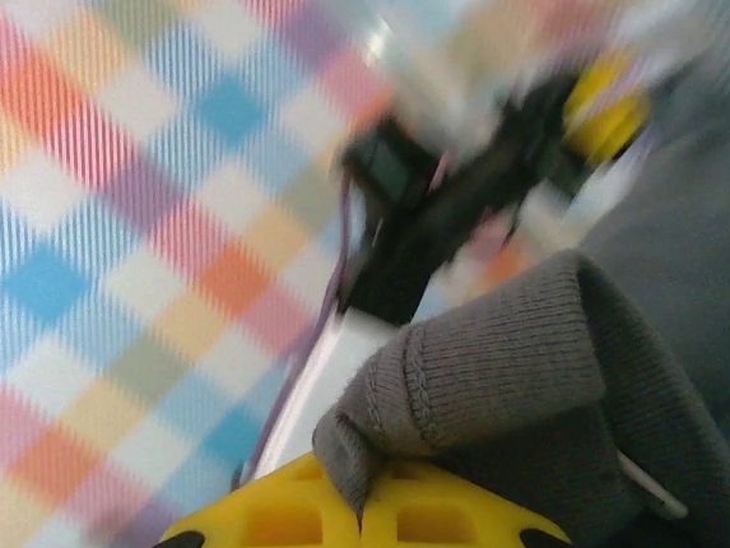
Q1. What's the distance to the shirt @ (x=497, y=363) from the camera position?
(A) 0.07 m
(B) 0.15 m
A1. (A)

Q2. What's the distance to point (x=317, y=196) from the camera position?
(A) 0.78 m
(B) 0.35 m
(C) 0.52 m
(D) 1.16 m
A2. (A)

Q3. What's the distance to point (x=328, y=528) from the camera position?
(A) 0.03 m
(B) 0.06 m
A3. (B)

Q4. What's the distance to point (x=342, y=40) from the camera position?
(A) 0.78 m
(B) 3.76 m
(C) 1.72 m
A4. (A)

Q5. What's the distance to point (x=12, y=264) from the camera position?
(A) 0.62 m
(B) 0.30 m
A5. (A)

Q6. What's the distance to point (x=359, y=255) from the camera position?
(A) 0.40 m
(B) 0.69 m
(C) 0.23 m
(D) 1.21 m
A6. (A)

